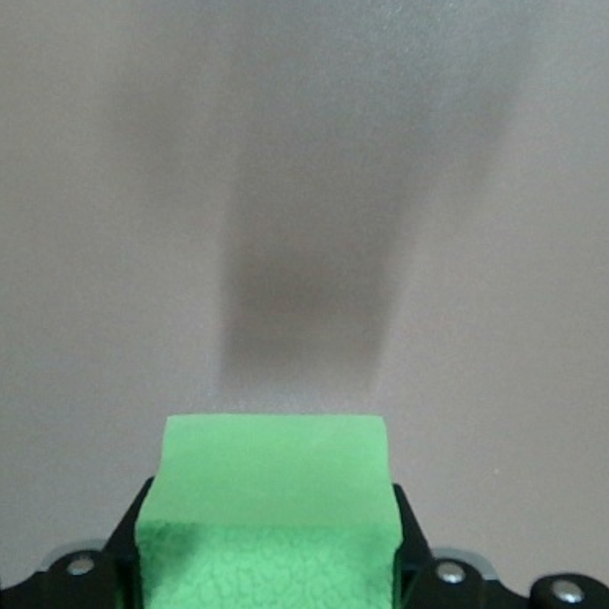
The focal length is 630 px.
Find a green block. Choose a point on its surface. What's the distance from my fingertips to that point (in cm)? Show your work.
Where the fingertips would meet: at (275, 533), depth ≈ 16.4 cm
Green block: at (268, 523), depth ≈ 12.7 cm
Forward = object depth - fingertip depth = 12.7 - 16.4 = -3.7 cm
Right of the fingertips ≈ 0.1 cm
Down from the fingertips ≈ -1.6 cm
Distance = √(forward² + right² + down²) = √((-3.7)² + 0.1² + (-1.6)²) = 4.0 cm
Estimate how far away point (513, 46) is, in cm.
23.4
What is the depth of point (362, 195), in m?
0.245
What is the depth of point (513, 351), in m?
0.259
